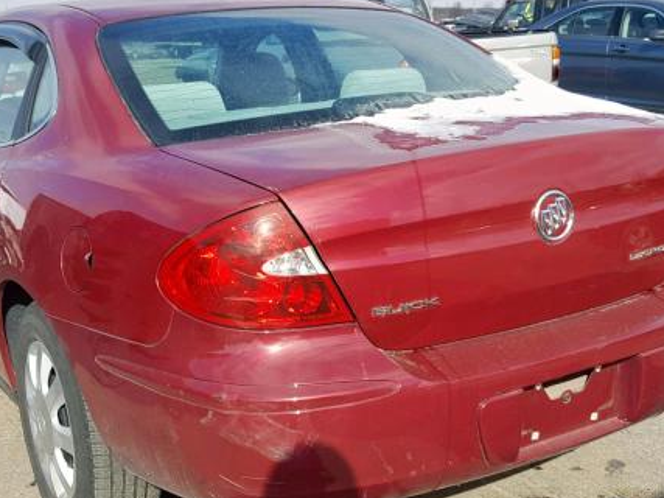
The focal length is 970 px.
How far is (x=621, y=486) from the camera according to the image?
311cm

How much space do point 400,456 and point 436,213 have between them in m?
0.56

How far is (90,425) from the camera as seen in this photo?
258cm

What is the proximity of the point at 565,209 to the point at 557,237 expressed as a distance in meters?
0.07

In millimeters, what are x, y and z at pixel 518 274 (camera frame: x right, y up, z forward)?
(450, -62, 2344)

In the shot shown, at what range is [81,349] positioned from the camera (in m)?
2.47

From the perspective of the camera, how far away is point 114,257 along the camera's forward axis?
7.64 feet

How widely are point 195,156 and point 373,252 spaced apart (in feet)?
1.78

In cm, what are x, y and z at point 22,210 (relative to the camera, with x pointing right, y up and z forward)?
(-88, 11, 273)

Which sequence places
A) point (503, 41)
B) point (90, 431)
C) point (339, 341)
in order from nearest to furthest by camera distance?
point (339, 341), point (90, 431), point (503, 41)

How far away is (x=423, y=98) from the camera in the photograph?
2926 mm

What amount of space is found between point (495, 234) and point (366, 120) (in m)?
0.56

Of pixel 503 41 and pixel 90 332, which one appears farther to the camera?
pixel 503 41

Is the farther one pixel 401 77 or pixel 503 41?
pixel 503 41

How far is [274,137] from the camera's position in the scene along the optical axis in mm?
2506

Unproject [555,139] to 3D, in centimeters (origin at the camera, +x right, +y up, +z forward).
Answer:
(56, 27, 244)

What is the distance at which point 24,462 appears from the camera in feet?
11.2

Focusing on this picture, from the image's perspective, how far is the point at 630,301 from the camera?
261 centimetres

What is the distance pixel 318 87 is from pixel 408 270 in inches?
37.7

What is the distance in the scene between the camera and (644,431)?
3.49 meters

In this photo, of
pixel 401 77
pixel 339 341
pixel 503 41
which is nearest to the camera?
pixel 339 341

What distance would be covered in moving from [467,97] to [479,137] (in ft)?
2.00

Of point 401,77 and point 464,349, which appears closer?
point 464,349
